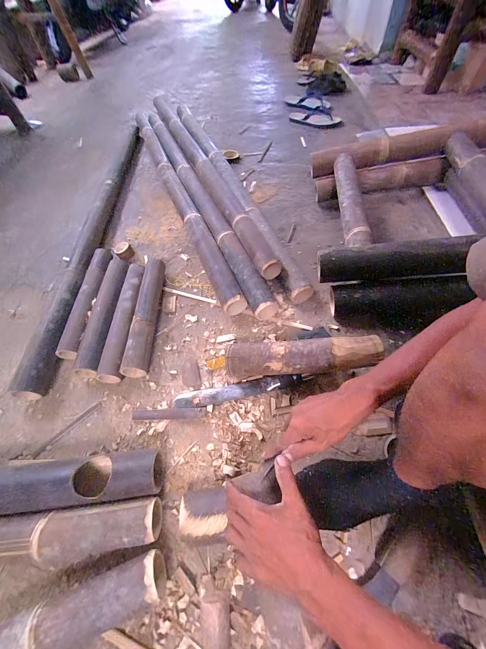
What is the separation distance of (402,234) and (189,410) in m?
0.911

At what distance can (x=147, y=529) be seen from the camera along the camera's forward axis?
404mm

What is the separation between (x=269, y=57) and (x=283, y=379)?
238.5cm

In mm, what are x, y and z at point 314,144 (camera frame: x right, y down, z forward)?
(381, -960, 1352)

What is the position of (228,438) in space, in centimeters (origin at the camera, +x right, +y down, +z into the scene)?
(-3.0, 24.1, 53.6)

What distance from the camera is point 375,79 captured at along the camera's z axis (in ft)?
5.442

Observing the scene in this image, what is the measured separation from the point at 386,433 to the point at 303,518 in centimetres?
29.0

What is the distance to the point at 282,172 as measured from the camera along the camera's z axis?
1.121m

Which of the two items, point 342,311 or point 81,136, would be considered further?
point 81,136

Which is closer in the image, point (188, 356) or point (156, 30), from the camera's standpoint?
point (188, 356)

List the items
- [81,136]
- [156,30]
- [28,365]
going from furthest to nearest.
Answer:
[156,30]
[81,136]
[28,365]

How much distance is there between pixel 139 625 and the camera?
39.1cm

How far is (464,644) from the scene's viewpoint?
35.2 centimetres

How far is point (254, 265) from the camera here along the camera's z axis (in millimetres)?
700

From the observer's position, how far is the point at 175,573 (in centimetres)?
42.1

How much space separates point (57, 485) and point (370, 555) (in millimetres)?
540

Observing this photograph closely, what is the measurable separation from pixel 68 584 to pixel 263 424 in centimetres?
41.1

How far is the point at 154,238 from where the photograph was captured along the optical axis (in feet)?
2.961

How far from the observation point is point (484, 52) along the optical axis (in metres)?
1.258

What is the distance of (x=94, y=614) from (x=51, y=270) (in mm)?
875

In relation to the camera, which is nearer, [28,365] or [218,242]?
[28,365]

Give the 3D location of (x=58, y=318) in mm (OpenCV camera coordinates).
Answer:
(-471, -15, 645)

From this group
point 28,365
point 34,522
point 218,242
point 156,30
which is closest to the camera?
point 34,522
